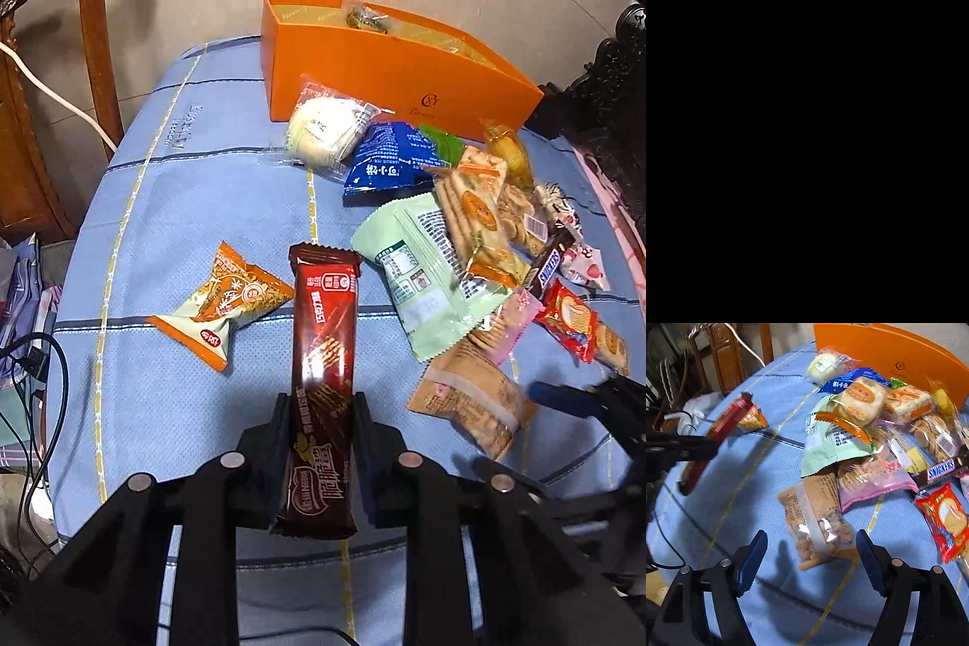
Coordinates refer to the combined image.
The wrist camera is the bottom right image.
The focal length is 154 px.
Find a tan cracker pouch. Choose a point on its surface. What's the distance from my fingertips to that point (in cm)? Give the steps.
Where the fingertips would meet: pixel (813, 534), depth: about 12.9 cm
Tan cracker pouch: pixel (814, 517), depth: about 12.8 cm
Ahead = object depth - fingertip depth = 12.8 - 12.9 = -0.1 cm
Right of the fingertips: about 0.0 cm
Down from the fingertips: about -1.5 cm
Total distance = sqrt(ahead^2 + right^2 + down^2) = sqrt((-0.1)^2 + 0.0^2 + (-1.5)^2) = 1.5 cm
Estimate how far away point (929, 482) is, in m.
0.130
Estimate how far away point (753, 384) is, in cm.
26.7
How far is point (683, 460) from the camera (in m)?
0.093
